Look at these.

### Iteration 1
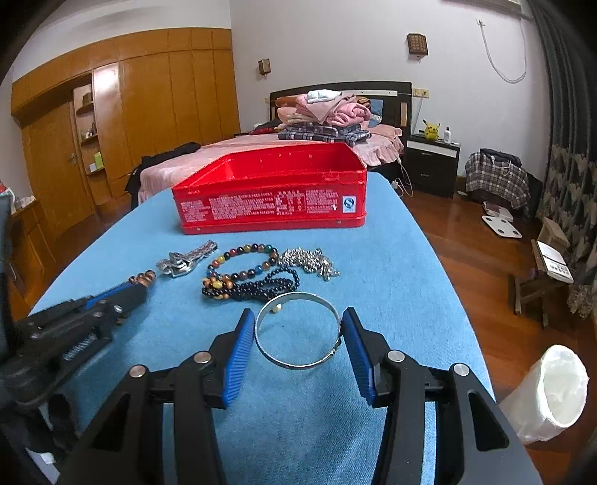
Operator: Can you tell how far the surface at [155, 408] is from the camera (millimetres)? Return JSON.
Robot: {"estimate_mm": 52}
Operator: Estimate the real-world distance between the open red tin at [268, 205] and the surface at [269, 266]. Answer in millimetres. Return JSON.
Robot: {"estimate_mm": 81}
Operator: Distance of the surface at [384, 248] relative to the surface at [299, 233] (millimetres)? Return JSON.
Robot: {"estimate_mm": 97}
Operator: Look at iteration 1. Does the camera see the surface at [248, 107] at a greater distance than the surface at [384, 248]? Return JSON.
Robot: {"estimate": true}

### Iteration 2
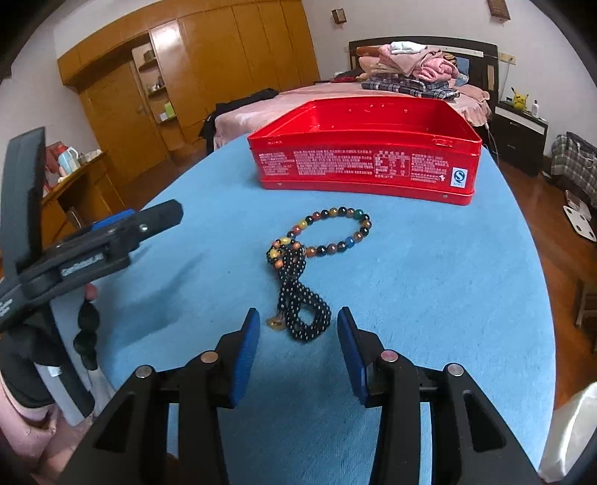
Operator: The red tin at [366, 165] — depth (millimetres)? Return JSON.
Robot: {"estimate_mm": 198}
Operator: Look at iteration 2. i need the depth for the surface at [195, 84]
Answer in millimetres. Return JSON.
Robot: {"estimate_mm": 2163}
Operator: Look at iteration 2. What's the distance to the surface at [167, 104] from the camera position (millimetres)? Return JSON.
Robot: {"estimate_mm": 2194}
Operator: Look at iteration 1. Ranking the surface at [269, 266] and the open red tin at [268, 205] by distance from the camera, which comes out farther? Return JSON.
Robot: {"estimate": "open red tin at [268, 205]"}
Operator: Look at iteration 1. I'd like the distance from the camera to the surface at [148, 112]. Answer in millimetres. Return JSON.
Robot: {"estimate_mm": 2159}
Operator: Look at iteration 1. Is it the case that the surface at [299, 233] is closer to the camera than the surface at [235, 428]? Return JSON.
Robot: {"estimate": false}
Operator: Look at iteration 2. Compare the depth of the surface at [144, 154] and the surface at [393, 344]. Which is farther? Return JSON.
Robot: {"estimate": "surface at [144, 154]"}
